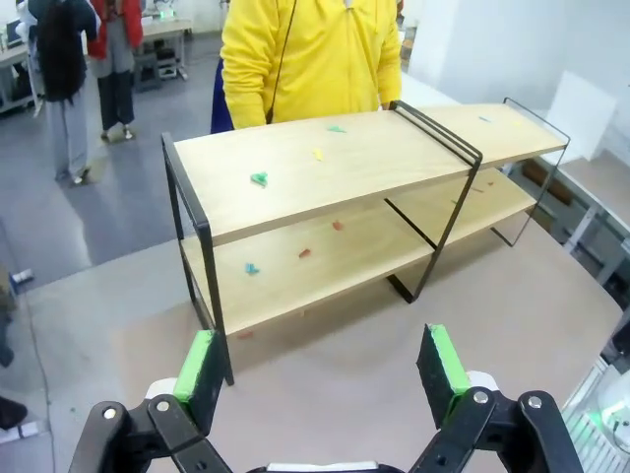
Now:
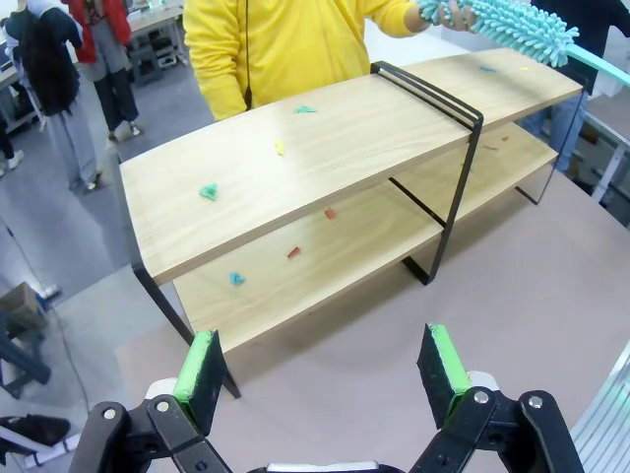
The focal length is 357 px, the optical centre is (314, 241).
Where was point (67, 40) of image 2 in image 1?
[83, 31]
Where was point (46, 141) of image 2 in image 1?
[39, 128]
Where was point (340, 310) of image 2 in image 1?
[331, 316]
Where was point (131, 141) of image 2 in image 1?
[122, 144]
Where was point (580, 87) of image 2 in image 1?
[564, 143]
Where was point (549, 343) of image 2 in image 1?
[517, 364]
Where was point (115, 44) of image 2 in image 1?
[126, 45]
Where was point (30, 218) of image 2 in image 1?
[12, 200]
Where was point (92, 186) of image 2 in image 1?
[78, 181]
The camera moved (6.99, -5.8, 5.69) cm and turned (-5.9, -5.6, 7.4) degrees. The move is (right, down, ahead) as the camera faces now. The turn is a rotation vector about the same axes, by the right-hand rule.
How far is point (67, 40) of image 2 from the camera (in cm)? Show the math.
Match in image 1: (83, 31)
Lens distortion: too large to triangulate
Depth by eye ≈ 154.6 cm
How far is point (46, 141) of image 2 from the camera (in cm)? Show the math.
Match in image 1: (39, 128)
Lens distortion: too large to triangulate
Depth by eye ≈ 282.5 cm
